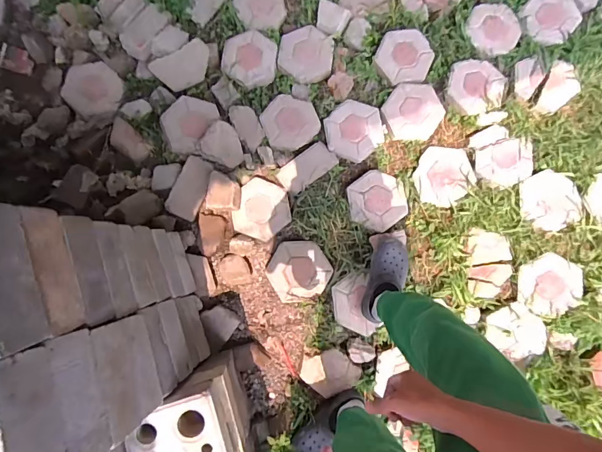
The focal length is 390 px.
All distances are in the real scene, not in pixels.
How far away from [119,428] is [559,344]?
1.260 m

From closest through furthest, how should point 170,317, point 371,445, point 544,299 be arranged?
point 371,445 < point 170,317 < point 544,299

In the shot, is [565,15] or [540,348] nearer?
[540,348]

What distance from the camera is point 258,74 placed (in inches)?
54.42

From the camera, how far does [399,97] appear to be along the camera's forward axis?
4.382 feet

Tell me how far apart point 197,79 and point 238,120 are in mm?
214

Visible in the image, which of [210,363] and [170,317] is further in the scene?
[210,363]

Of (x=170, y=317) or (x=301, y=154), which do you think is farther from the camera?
(x=301, y=154)

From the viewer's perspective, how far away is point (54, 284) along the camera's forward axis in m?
0.584

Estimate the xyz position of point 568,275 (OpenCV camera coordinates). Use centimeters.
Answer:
(85.9, 16.0, 124.7)

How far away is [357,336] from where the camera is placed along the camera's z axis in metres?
1.269

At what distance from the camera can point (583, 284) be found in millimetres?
1239

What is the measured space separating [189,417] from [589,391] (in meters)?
1.157

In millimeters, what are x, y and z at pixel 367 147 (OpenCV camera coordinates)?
(231, -272, 1343)

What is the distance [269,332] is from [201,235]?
0.393m

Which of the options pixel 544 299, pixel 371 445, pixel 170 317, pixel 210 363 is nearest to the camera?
pixel 371 445

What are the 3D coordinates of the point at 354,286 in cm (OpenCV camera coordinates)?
(17.2, 19.6, 125.6)

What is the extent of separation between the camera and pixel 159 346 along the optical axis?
0.866 m

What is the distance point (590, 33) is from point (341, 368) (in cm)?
141.8

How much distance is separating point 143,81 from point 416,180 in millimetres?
1012

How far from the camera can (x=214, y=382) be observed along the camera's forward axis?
0.925 metres

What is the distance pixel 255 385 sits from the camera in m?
1.255

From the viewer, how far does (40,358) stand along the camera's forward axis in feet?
1.731
